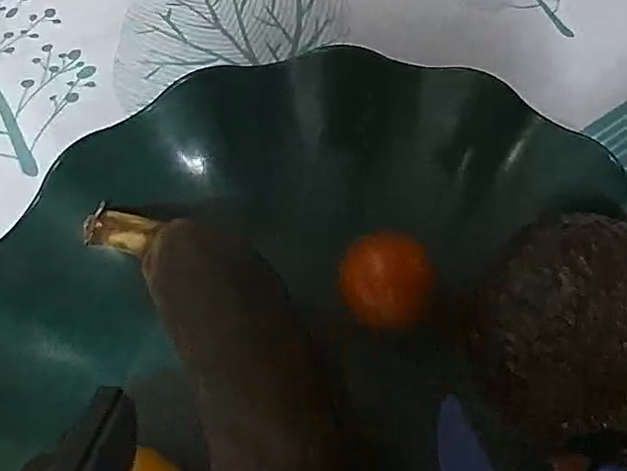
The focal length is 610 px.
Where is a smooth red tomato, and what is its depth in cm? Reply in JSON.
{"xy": [384, 275], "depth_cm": 16.6}
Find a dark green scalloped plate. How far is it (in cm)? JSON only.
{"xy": [318, 150], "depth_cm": 19.2}
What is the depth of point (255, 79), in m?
0.19
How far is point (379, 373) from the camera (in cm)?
17.7
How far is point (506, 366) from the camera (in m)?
0.14
